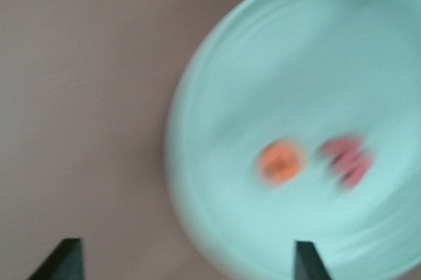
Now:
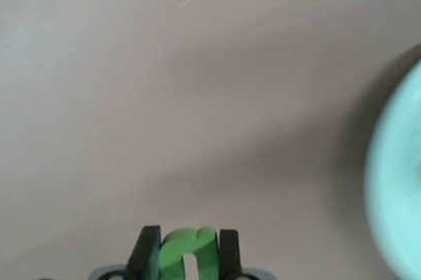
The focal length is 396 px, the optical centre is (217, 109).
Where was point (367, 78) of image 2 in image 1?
[158, 105]
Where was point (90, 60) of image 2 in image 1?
out of view
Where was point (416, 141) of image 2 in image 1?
[233, 148]
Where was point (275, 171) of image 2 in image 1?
[106, 225]
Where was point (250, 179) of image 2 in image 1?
[85, 241]
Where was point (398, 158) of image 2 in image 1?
[221, 172]
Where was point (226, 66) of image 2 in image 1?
[9, 145]
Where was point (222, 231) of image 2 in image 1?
on the gripper
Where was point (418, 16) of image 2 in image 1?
[183, 26]
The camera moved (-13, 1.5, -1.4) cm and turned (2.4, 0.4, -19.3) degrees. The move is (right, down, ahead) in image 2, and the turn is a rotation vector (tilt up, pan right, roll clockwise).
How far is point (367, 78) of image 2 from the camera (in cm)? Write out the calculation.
Same point in image 1: (158, 105)
Lens distortion: small
Corrected for the turn = (158, 105) rotated by (-2.4, -0.4, 19.3) degrees = (157, 102)
Shift in x = 157 - 367 = -210 px
Pixels from centre = 157 - 217 = -60 px
Depth = (focal length * move right - pixels from centre * move ahead) / shift = (396 * (-13) - (-60) * (-1.4)) / (-210) = (-5148 - 84) / (-210) = -5232 / (-210) = 24.9 cm
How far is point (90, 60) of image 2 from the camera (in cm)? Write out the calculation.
Same point in image 1: out of view, so can't triangulate
Depth by eye: about 23.5 cm
